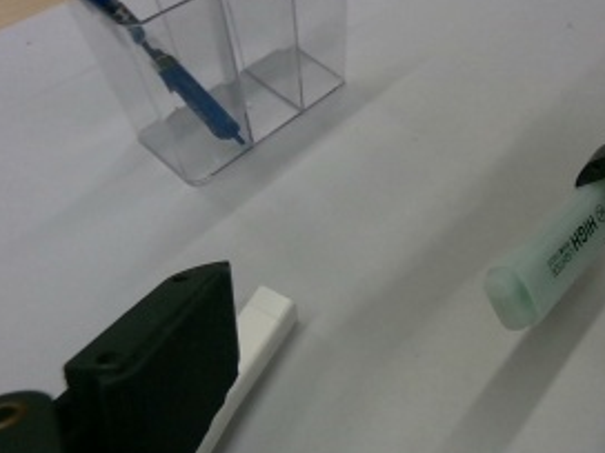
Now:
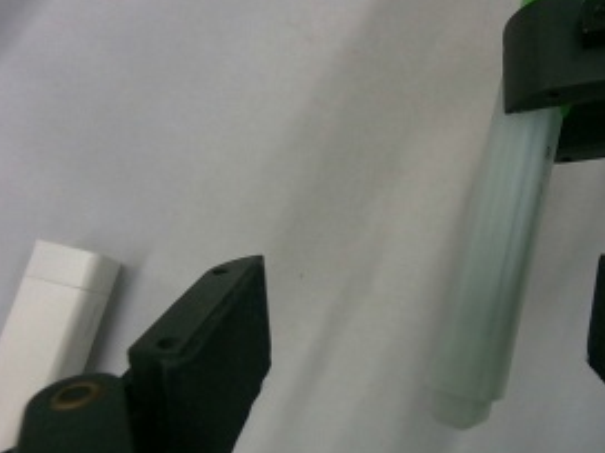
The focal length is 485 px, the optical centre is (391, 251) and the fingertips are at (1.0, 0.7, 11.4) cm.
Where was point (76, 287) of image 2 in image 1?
[275, 318]
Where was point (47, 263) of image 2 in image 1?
[262, 299]
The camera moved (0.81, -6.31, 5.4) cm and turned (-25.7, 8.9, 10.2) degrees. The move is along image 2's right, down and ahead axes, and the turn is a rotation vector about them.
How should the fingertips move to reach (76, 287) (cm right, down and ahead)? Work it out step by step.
In image 1: (275, 318)
Lens distortion: small
Corrected for the turn = (275, 318) rotated by (25.7, -8.9, -10.2) degrees = (180, 123)
Shift in y = 123 - 287 = -164 px
Pixels from centre = 123 - 251 = -128 px
Depth = (focal length * move down - pixels from centre * move ahead) / shift = (485 * (-6.31) - (-128) * 5.4) / (-164) = (-3060.35 - (-691.2)) / (-164) = -2369.15 / (-164) = 14.4 cm
Right of the camera = (x - centre x) * depth / focal length = (76 - 391) * 14.4 / 485 = -9.4 cm
Down from the camera = (y - centre y) * depth / focal length = (287 - 251) * 14.4 / 485 = 1.1 cm
From the fingertips = (right, down, depth) - fingertips = (-9.4, 1.1, 14.4) - (1.0, 0.7, 11.4) = (-10.4, 0.4, 3.0) cm
Between the fingers? no
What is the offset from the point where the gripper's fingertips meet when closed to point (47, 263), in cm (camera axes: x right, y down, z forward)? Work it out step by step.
In image 1: (262, 299)
Lens distortion: small
Corrected for the turn = (262, 299) rotated by (25.7, -8.9, -10.2) degrees = (159, 104)
Shift in y = 104 - 263 = -159 px
Pixels from centre = 104 - 251 = -147 px
Depth = (focal length * move down - pixels from centre * move ahead) / shift = (485 * (-6.31) - (-147) * 5.4) / (-159) = (-3060.35 - (-793.8)) / (-159) = -2266.55 / (-159) = 14.3 cm
Right of the camera ≈ -10.3 cm
Down from the camera ≈ 0.3 cm
From the fingertips = (right, down, depth) - fingertips = (-10.3, 0.3, 14.3) - (1.0, 0.7, 11.4) = (-11.3, -0.4, 2.9) cm
Between the fingers? no
